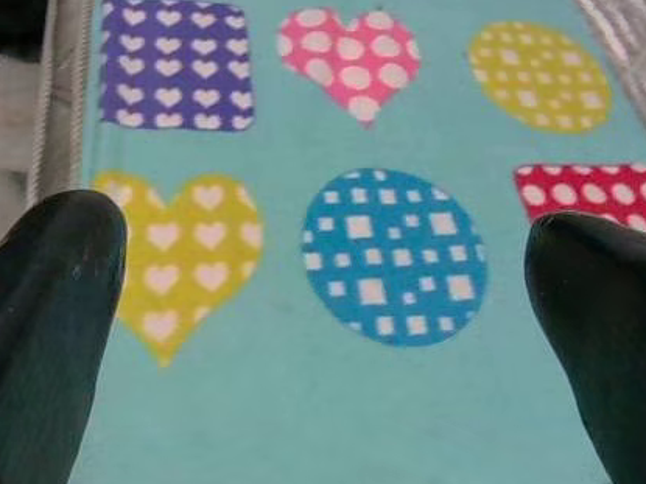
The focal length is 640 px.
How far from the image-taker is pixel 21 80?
92.3 cm

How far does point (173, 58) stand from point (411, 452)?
32.6cm

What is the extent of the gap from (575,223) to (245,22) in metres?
0.468

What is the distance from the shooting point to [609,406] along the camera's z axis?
0.083m

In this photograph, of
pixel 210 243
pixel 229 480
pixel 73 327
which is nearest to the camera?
pixel 73 327

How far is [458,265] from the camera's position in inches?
17.54

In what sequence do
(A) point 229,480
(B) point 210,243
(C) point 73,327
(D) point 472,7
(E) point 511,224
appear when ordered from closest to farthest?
(C) point 73,327
(A) point 229,480
(B) point 210,243
(E) point 511,224
(D) point 472,7

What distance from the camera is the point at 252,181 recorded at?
43.7cm

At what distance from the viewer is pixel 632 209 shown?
511 mm

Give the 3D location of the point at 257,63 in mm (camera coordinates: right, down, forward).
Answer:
(-52, -143, 495)

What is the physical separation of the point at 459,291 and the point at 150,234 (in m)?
0.208

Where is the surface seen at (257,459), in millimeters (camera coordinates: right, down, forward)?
(-35, 116, 347)

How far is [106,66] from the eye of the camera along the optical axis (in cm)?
44.9

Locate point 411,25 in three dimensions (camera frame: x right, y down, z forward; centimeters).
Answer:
(8.0, -19.5, 56.2)

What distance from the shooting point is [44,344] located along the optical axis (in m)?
0.068

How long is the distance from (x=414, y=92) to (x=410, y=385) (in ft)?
0.811

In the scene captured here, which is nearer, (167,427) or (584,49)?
(167,427)

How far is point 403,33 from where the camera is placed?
553 millimetres

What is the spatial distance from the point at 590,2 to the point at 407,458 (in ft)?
1.705

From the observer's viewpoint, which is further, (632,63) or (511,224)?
(632,63)

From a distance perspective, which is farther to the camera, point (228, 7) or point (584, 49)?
point (584, 49)

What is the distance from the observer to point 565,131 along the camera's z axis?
1.765ft

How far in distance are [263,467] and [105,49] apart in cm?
31.6
